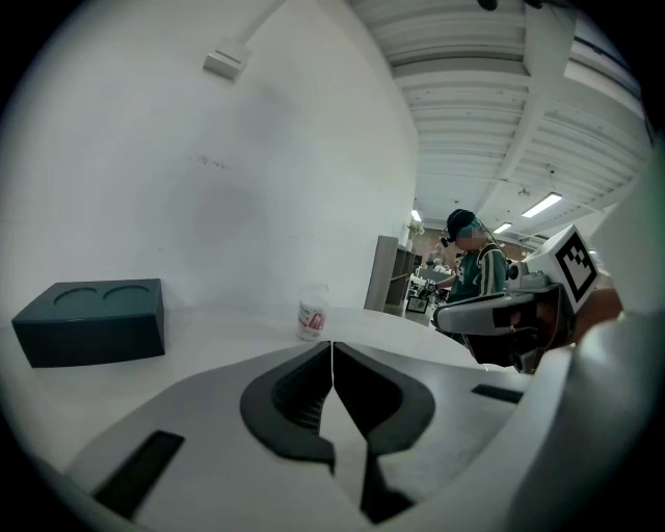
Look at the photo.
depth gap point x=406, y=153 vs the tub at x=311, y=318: 97.2 cm
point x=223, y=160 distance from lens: 26.1 cm
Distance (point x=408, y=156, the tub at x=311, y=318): 180.6 cm
